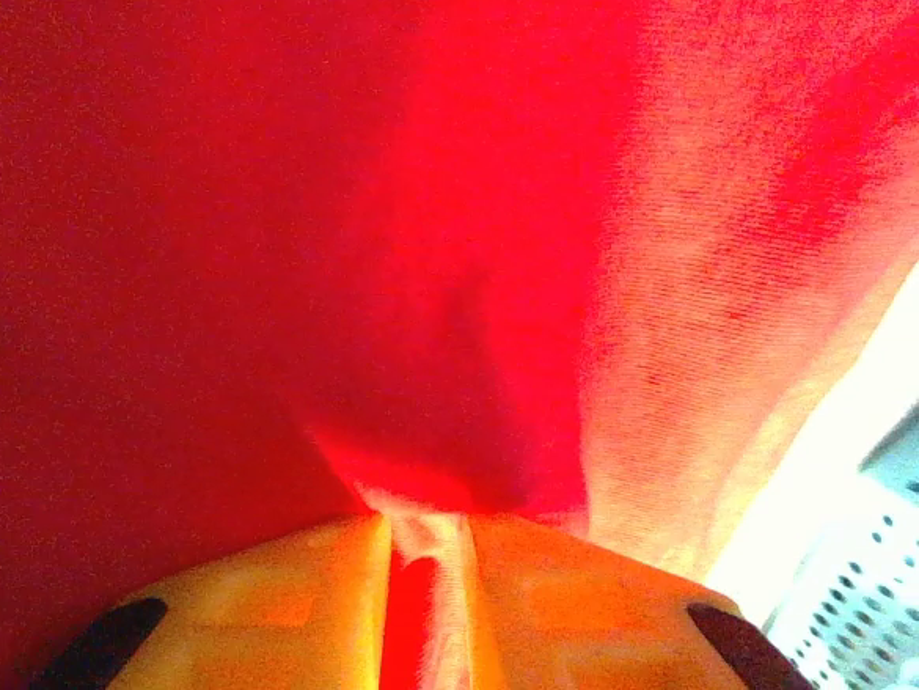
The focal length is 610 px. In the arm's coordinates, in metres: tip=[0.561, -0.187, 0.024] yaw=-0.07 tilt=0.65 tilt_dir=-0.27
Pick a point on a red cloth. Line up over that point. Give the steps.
Red cloth: pixel (432, 209)
Where the gripper would land: (422, 534)
Error right in the image ≈ 0.007 m
Error up in the image ≈ 0.050 m
Image right, in the arm's axes = (cos(yaw), sin(yaw)) = (cos(-0.07), sin(-0.07)) = (0.998, -0.070)
Image up, in the arm's axes = (-sin(yaw), cos(yaw)) = (0.070, 0.998)
Move = error right × image right + error up × image up = 0.007 × (0.998, -0.070) + 0.050 × (0.070, 0.998) = (0.010, 0.049) m
New position = tip + move = (0.561, -0.187) + (0.010, 0.049) = (0.571, -0.138) m
Length of the move = √(0.010² + 0.049²) = 0.050 m
Lined up already (within 0.02 m)? 0.050 ≥ 0.02, so no
